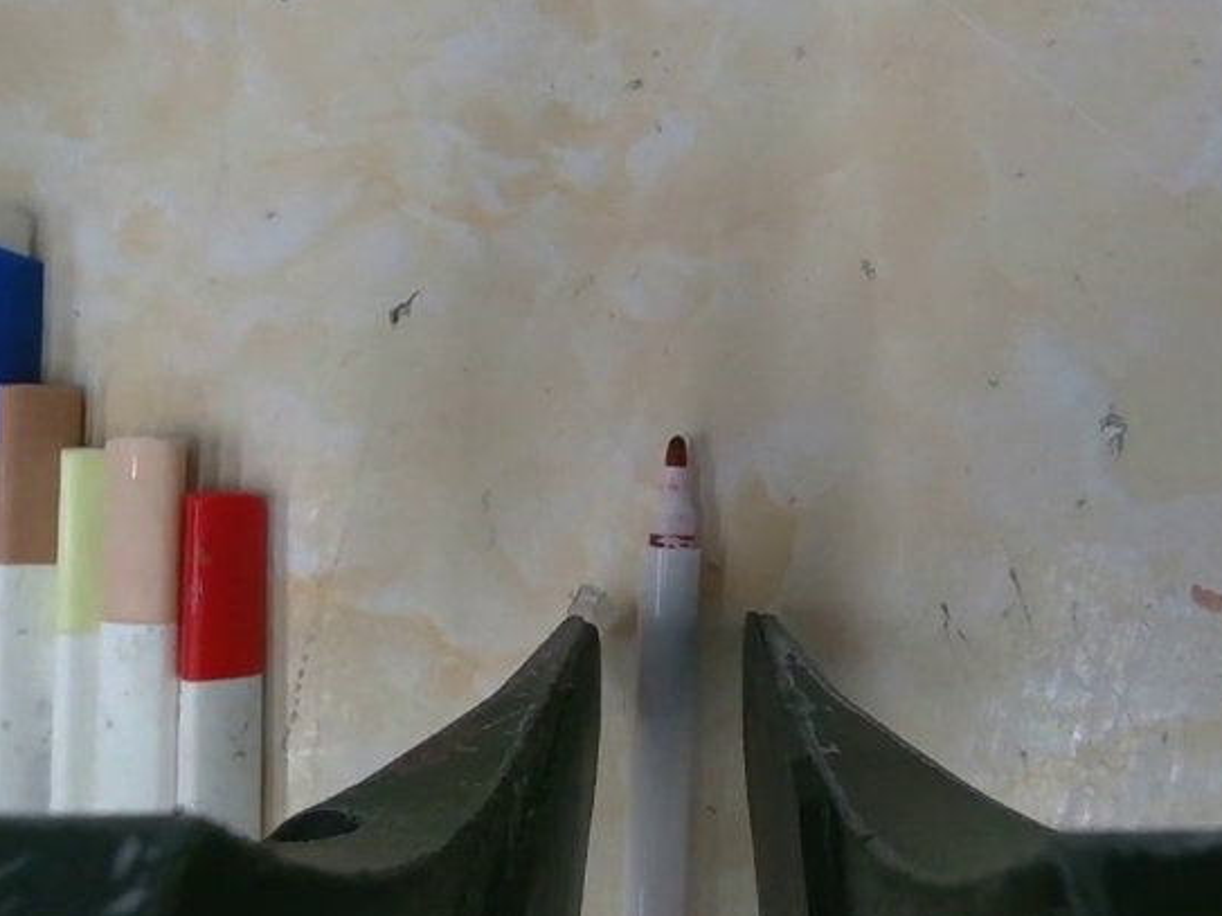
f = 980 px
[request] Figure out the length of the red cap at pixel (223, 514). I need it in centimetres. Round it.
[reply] 3 centimetres
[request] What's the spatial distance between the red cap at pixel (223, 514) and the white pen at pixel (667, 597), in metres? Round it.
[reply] 0.07 metres
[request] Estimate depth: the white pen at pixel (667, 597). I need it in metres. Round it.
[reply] 0.15 metres
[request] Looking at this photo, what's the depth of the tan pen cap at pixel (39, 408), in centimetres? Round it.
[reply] 16 centimetres
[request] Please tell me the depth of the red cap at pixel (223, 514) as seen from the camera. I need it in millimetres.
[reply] 157 millimetres
